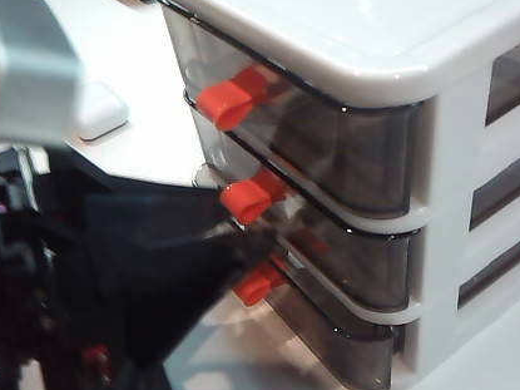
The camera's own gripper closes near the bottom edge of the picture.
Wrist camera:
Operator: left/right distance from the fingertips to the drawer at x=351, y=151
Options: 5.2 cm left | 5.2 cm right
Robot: 5.2 cm right
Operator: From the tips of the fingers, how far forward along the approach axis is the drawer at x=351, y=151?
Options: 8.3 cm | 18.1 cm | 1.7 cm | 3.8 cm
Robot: 8.3 cm
